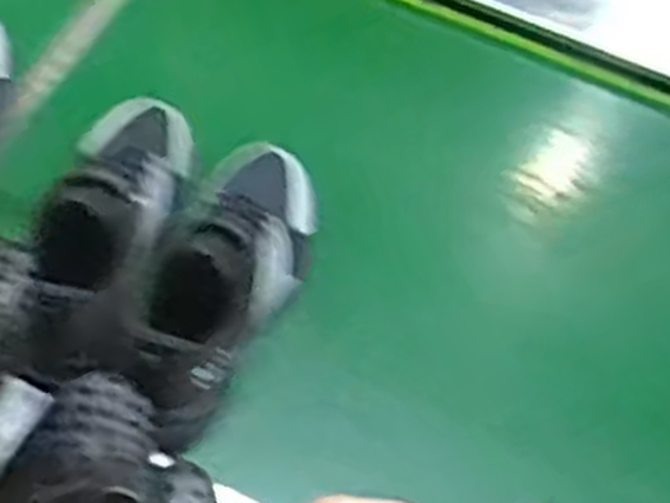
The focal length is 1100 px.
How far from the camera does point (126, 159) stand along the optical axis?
0.818 m

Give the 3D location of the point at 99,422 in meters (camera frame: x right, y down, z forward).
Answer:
(-0.135, 0.098, 0.613)

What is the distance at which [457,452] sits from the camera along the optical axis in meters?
0.876

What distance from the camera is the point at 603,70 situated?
42.18 inches

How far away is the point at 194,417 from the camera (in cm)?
75.9

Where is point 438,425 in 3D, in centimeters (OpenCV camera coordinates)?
(7.5, 13.5, 86.6)

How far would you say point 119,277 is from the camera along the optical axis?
2.597 ft

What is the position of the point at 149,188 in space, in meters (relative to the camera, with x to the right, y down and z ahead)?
(-0.143, -0.048, 0.831)

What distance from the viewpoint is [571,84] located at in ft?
3.612

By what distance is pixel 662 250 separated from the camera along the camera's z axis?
46.85 inches

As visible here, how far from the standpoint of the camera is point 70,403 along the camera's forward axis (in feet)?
2.079

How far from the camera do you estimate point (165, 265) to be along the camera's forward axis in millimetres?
733
